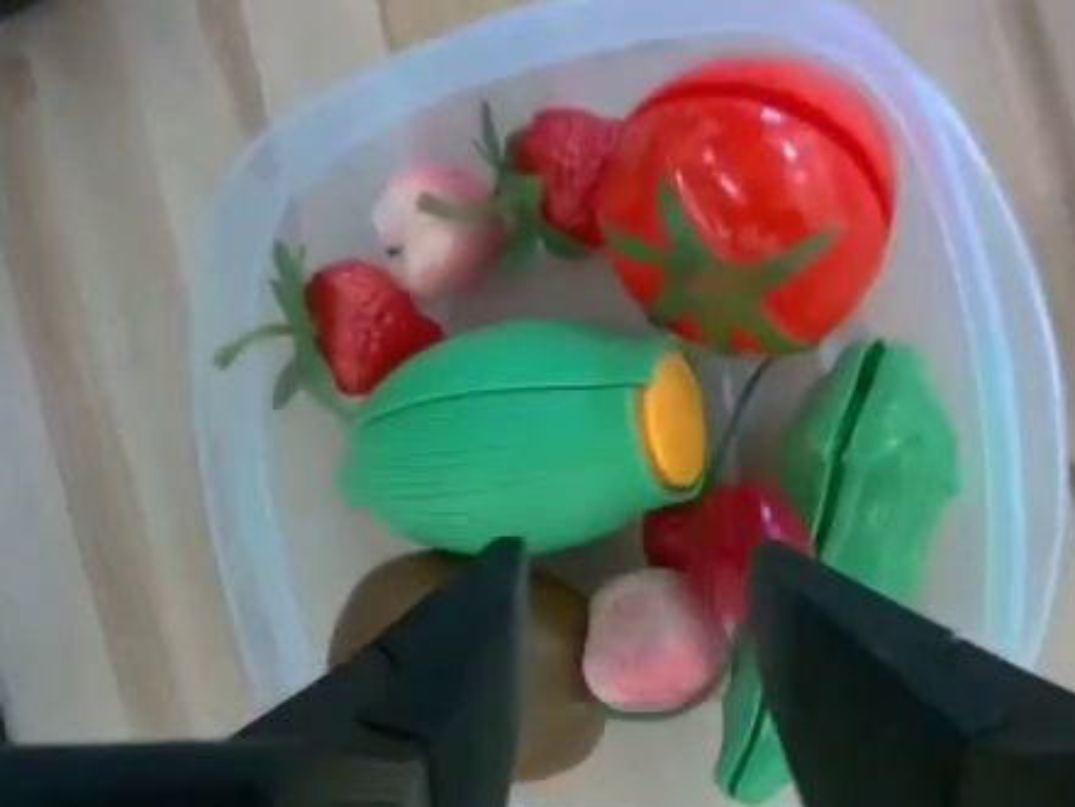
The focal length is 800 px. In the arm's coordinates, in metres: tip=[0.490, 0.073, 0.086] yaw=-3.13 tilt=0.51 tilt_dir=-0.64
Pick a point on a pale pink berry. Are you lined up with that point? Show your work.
Pale pink berry: at (654, 639)
Going straight down, the gripper lands at: (739, 517)
Gap right in the image ≈ -0.015 m
Gap up in the image ≈ -0.025 m
Image right, in the arm's axes = (cos(yaw), sin(yaw)) = (cos(-3.13), sin(-3.13)) = (-1.000, -0.012)
Image up, in the arm's axes = (-sin(yaw), cos(yaw)) = (0.012, -1.000)
Move = gap right × image right + gap up × image up = -0.015 × (-1.000, -0.012) + (-0.025) × (0.012, -1.000) = (0.015, 0.025) m
New position = tip + move = (0.490, 0.073) + (0.015, 0.025) = (0.505, 0.098) m
Distance to move = √(0.015² + 0.025²) = 0.029 m
Lined up (within 0.02 m)? 0.029 ≥ 0.02, so no
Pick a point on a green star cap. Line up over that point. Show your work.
Green star cap: at (722, 296)
Going straight down, the gripper lands at: (739, 517)
Gap right in the image ≈ -0.001 m
Gap up in the image ≈ 0.041 m
Image right, in the arm's axes = (cos(yaw), sin(yaw)) = (cos(-3.13), sin(-3.13)) = (-1.000, -0.012)
Image up, in the arm's axes = (-sin(yaw), cos(yaw)) = (0.012, -1.000)
Move = gap right × image right + gap up × image up = -0.001 × (-1.000, -0.012) + 0.041 × (0.012, -1.000) = (0.001, -0.041) m
New position = tip + move = (0.490, 0.073) + (0.001, -0.041) = (0.491, 0.032) m
Distance to move = √(0.001² + (-0.041)²) = 0.041 m
Lined up to begin with (within 0.02 m)? 0.041 ≥ 0.02, so no
